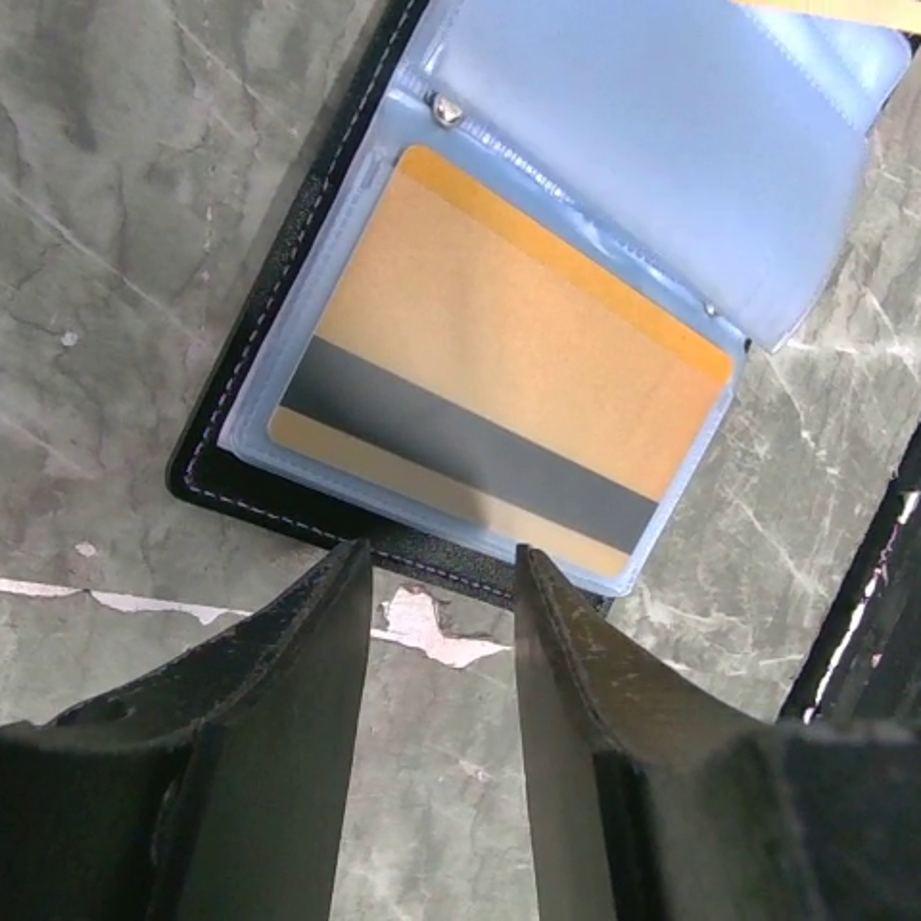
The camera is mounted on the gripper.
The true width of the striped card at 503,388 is 5.4 cm.
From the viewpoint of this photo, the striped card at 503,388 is 15.4 cm away.
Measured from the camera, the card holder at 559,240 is 14.9 cm away.
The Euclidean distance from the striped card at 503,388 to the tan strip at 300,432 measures 3.8 cm.
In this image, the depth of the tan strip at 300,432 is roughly 13.9 cm.
